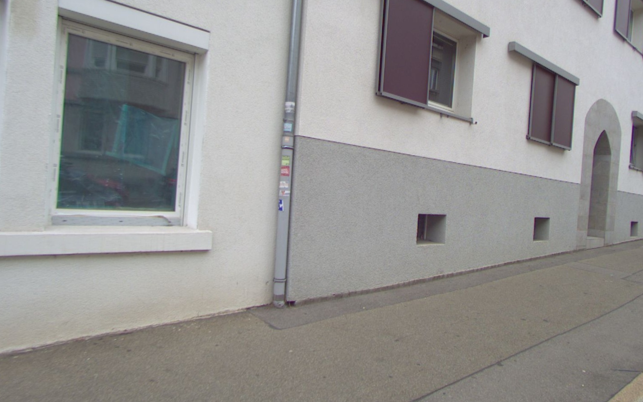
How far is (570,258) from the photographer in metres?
8.30

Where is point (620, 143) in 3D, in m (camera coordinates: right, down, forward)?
(7.04, -1.30, 10.67)

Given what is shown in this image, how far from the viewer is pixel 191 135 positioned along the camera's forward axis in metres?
4.12

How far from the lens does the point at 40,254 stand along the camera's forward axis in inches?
128

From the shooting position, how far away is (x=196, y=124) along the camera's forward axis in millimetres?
4135

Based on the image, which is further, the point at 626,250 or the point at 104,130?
the point at 626,250

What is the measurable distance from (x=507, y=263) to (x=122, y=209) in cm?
602

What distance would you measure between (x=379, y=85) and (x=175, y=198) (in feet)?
8.44

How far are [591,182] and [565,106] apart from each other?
7.24ft

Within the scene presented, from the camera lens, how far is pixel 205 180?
13.3ft

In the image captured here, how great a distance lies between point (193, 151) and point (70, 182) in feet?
3.41

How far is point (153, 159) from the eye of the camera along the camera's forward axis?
13.0 feet

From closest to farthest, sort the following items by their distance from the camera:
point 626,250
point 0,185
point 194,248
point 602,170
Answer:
point 0,185
point 194,248
point 626,250
point 602,170

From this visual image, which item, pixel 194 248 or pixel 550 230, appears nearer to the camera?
pixel 194 248

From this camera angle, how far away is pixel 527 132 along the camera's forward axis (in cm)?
768

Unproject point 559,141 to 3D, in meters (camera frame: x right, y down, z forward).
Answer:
(4.35, -1.06, 8.26)

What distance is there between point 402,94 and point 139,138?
2980 millimetres

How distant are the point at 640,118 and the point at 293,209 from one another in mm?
11765

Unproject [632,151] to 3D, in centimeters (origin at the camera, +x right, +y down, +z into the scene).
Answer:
(883, -135, 1286)

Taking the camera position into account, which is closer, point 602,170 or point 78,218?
point 78,218

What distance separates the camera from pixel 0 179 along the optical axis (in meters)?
3.08

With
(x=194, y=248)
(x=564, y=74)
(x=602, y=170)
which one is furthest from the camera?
(x=602, y=170)

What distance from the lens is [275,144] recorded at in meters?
4.54
